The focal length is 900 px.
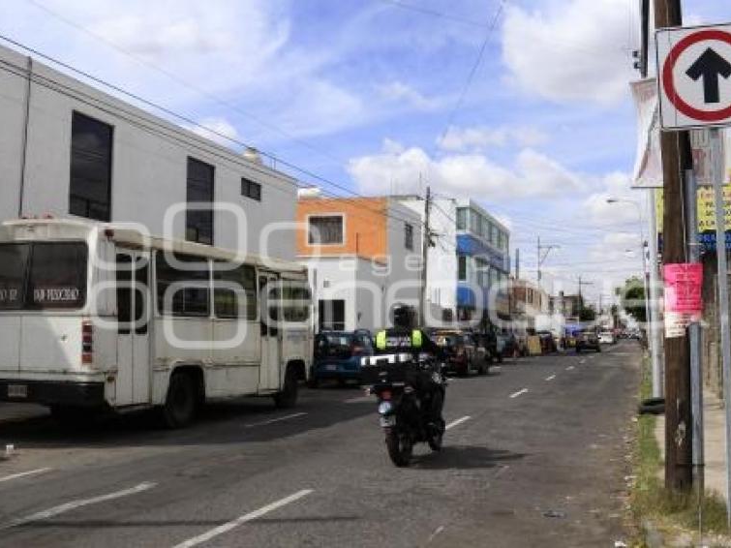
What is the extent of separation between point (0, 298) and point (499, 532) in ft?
28.8

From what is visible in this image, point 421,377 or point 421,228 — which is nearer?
point 421,377

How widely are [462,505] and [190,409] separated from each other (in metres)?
7.47

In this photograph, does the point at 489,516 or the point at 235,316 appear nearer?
the point at 489,516

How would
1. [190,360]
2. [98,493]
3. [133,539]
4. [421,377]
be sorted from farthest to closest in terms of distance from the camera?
1. [190,360]
2. [421,377]
3. [98,493]
4. [133,539]

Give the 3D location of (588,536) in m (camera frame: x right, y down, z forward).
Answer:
(1.83, 2.16, 7.41)

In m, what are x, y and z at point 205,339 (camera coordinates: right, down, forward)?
(-2.69, 1.10, 15.16)

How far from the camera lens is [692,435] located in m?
7.61

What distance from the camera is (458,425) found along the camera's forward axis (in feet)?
49.2

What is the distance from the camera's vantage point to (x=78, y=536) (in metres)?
7.06

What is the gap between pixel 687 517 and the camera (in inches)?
281

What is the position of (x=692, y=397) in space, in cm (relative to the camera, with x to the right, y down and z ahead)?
(275, 104, 758)

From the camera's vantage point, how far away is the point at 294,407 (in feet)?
60.8

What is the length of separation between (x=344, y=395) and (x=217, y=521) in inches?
572

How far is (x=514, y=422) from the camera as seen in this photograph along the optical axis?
1566cm

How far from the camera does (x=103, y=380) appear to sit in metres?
12.5

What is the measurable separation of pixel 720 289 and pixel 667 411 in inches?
60.7

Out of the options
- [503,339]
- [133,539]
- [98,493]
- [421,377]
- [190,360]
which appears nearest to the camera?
[133,539]

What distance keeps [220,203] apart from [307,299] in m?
9.66

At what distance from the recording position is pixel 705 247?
2645 cm

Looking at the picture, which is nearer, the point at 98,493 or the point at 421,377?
the point at 98,493

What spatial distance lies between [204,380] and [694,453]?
935 centimetres

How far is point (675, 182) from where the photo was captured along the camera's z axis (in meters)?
7.80
